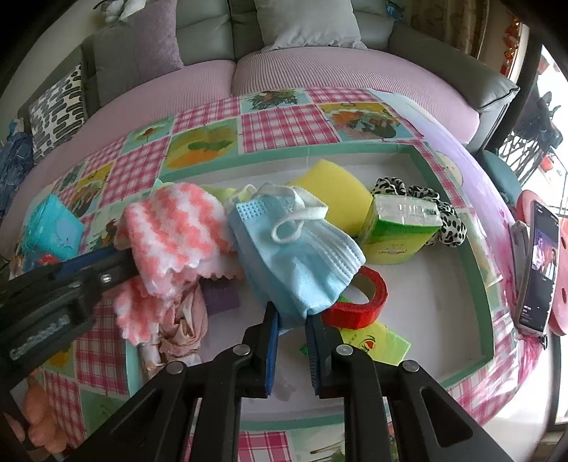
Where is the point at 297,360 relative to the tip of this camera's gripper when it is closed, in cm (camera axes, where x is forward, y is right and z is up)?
(1.7, 0.6, -4.4)

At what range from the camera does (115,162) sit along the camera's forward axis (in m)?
0.283

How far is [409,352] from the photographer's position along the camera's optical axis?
139 millimetres

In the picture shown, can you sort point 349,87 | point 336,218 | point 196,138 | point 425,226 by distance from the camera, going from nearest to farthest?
point 425,226, point 336,218, point 196,138, point 349,87

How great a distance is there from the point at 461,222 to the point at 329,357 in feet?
0.474

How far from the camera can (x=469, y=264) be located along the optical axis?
14.2 centimetres

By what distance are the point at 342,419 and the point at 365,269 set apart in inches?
4.25

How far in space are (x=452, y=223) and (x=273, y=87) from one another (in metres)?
0.451

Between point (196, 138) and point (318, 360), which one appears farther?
point (196, 138)

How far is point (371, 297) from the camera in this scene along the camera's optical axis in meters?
0.146

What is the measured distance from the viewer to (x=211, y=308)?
149 mm

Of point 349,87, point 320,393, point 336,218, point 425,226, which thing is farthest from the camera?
point 349,87

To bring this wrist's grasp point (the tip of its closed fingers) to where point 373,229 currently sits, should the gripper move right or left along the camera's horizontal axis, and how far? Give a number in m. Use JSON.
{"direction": "right", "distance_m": 0.052}

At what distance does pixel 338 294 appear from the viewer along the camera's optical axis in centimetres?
10.7

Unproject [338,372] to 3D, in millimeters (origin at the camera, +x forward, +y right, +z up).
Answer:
(70, 18, -45)

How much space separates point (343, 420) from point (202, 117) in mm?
436

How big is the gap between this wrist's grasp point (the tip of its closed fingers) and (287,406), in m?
0.078

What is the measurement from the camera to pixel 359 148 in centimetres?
20.5

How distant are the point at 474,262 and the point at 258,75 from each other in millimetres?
578

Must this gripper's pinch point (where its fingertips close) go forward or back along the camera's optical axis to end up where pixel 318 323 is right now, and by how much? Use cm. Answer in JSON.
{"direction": "back", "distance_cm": 3.2}

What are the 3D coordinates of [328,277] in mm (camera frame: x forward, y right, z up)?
(104, 20, -13)

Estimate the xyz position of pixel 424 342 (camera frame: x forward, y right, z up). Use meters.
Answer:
(0.141, 0.111, -0.074)

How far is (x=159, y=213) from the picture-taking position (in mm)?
124

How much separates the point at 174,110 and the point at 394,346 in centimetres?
55.0

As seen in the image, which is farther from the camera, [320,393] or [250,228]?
[250,228]

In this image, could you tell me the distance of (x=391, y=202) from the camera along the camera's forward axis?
0.122 metres

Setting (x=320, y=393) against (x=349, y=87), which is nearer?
(x=320, y=393)
